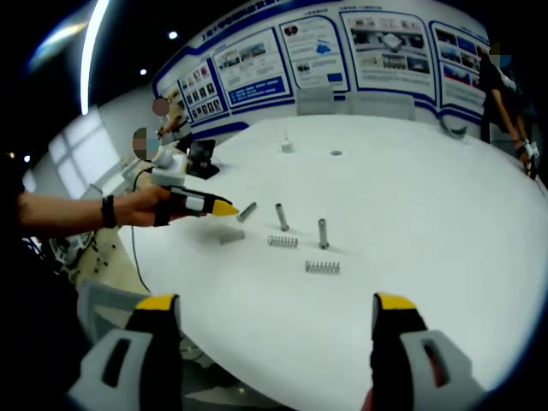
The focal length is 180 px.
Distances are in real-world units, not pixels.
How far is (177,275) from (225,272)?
113mm

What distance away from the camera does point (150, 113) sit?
3169 mm

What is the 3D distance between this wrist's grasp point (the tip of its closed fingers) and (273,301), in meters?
0.13

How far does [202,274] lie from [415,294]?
0.35 meters

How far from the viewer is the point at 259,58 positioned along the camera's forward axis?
174.4 centimetres

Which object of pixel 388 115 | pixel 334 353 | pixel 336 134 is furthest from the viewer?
pixel 388 115

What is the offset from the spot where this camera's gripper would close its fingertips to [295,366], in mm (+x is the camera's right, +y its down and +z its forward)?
(19, 123, 31)

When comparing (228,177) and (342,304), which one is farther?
(228,177)

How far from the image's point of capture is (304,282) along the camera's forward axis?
9.71 inches

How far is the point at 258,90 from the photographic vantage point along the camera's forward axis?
213.0 centimetres

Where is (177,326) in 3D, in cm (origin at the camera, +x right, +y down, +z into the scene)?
(-5.4, 6.2, 7.2)

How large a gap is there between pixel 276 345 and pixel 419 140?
0.79 meters

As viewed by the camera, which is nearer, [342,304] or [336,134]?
[342,304]

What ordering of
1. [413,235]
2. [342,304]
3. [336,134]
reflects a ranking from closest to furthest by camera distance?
[342,304]
[413,235]
[336,134]

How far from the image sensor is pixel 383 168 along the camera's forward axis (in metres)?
0.41

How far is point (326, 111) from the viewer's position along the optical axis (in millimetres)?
1678

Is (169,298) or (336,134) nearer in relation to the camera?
(169,298)

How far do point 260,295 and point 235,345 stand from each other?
85 millimetres

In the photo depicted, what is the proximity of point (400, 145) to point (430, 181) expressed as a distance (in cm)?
23.1

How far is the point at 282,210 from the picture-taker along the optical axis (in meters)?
0.31

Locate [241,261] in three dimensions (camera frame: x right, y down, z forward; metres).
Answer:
(-0.061, 0.086, 0.303)

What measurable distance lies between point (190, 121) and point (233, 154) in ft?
11.18

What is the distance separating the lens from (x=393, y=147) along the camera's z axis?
49.2 cm

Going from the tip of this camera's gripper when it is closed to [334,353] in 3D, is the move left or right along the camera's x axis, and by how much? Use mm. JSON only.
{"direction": "right", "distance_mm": 65}

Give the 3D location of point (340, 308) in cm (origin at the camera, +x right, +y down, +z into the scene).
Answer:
(8.3, 12.7, 20.2)

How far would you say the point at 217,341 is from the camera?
198 mm

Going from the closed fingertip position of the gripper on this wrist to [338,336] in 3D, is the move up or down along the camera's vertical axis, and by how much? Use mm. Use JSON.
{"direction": "down", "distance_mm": 92}
